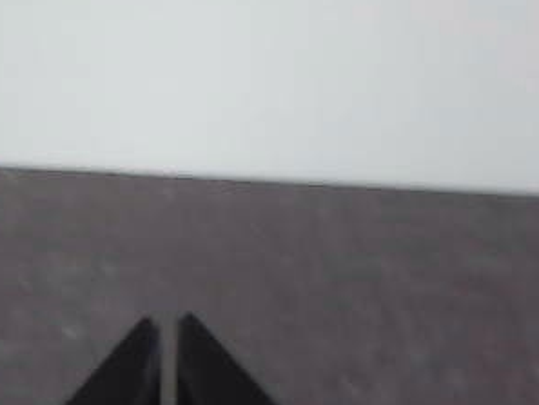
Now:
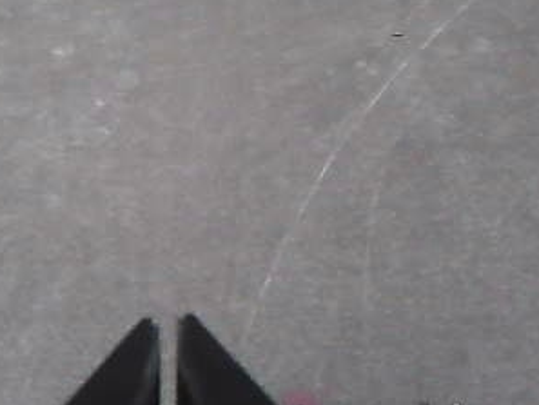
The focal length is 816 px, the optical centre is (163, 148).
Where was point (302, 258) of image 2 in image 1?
out of view
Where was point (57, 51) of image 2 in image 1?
[69, 333]
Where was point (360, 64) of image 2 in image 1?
[348, 387]
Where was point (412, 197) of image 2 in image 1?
out of view
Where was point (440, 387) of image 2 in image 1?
out of view
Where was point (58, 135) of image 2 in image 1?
out of view
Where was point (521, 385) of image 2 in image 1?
out of view
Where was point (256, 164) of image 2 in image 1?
out of view
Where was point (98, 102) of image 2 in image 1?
hidden
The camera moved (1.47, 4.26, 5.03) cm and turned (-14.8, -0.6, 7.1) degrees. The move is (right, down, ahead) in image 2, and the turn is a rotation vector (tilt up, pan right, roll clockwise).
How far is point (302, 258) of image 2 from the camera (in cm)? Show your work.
Match in image 1: out of view, so can't triangulate
Depth ≈ 30.6 cm
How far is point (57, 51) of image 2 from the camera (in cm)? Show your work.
Match in image 1: (69, 333)
Lens distortion: small
Corrected for the turn = (69, 333) rotated by (14.8, 0.6, -7.1) degrees = (90, 129)
Parallax in y = 129 - 51 = 78 px
Pixels from centre = 129 - 148 = -19 px
Depth = (focal length * move down - pixels from centre * move ahead) / parallax = (816 * 4.26 - (-19) * 5.03) / 78 = (3476.16 - (-95.57)) / 78 = 3571.73 / 78 = 45.8 cm
